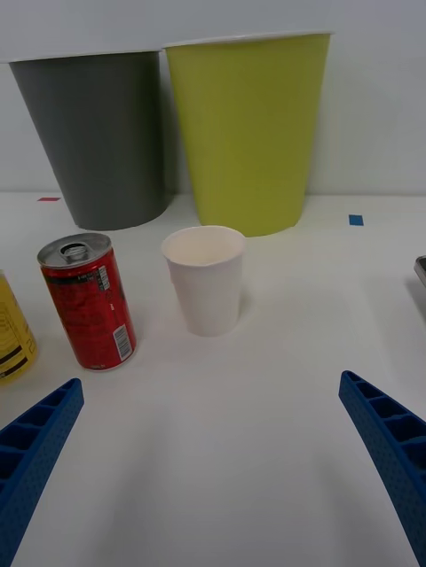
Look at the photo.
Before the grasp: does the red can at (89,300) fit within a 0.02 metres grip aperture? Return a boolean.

False

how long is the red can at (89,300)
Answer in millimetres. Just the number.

111

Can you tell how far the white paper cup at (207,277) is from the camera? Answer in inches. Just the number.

10.7

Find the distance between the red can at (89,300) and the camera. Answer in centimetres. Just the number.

24.7

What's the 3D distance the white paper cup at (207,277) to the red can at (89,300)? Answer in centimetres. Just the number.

8.9

